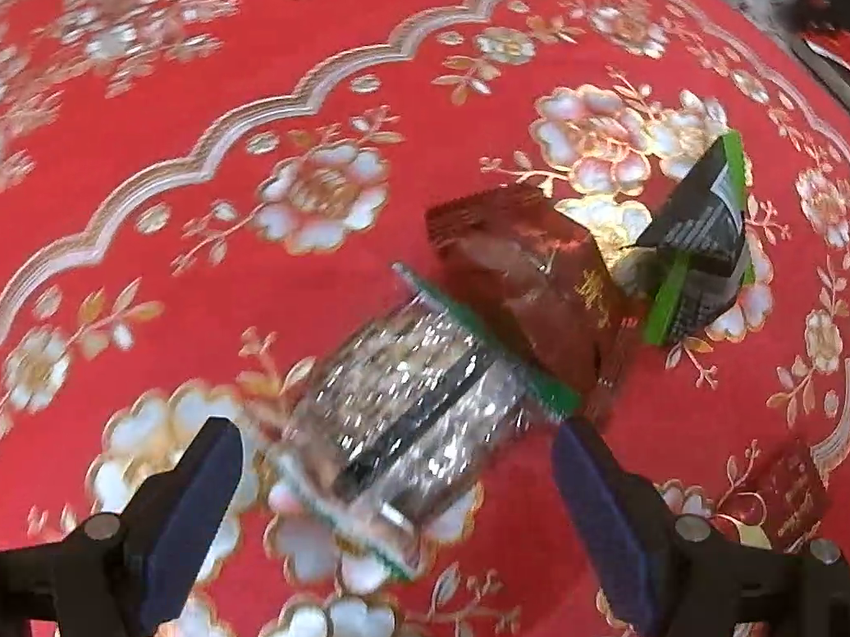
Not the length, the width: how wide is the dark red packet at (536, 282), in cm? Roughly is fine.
4 centimetres
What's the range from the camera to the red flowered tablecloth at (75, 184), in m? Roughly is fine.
0.17 metres
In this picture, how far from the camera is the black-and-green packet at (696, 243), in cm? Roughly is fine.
13 centimetres
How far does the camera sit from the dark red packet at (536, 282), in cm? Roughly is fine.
13 centimetres
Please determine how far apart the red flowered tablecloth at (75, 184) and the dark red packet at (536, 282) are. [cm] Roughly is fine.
17 centimetres
